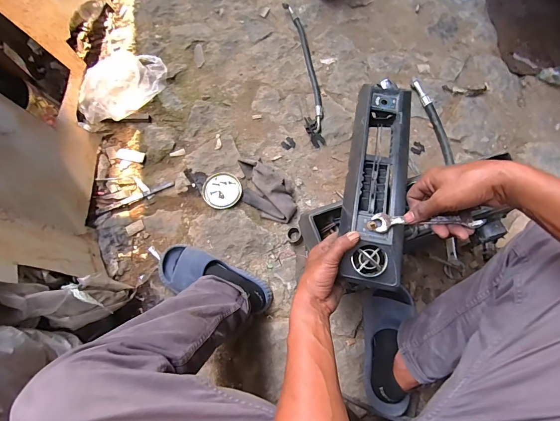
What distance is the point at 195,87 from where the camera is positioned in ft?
3.293

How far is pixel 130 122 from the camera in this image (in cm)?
95.6

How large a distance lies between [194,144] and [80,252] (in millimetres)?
408

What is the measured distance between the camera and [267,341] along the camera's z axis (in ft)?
2.466

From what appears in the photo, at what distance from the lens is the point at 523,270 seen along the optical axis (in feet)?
1.445

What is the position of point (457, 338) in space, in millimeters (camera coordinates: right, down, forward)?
(304, 219, 545)

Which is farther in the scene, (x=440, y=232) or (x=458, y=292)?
(x=458, y=292)

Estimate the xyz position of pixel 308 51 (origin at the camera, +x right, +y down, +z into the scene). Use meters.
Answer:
(0.092, -0.521, 1.040)

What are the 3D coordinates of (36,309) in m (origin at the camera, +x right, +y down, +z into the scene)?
(-0.445, 0.181, 0.580)

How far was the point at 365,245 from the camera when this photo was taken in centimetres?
46.8

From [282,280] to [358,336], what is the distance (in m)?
0.227

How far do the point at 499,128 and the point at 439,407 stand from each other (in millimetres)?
886

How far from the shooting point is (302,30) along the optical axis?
3.426 ft

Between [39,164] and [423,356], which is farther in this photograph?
[39,164]

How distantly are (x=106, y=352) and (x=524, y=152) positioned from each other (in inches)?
44.96

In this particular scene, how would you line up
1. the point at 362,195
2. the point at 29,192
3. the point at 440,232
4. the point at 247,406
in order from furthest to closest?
the point at 29,192 → the point at 362,195 → the point at 440,232 → the point at 247,406

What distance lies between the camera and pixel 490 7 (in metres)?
1.076

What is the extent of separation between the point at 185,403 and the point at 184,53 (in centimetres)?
102.0

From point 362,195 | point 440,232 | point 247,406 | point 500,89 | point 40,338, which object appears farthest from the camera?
point 500,89

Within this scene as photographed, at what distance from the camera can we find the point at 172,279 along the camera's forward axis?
76.9cm

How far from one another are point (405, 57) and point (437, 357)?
0.911 metres

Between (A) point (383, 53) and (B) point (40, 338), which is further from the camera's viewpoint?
(A) point (383, 53)

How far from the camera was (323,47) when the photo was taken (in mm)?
1061
